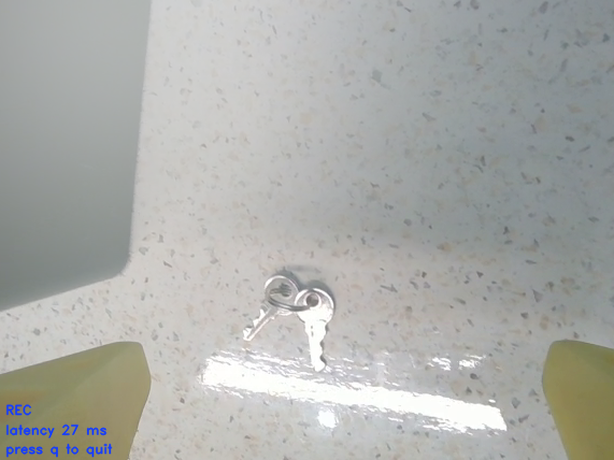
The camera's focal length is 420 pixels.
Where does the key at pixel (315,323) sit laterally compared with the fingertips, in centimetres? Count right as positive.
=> -1
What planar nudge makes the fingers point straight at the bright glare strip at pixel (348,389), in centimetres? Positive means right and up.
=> (0, -5)
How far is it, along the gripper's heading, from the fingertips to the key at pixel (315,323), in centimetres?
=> 4
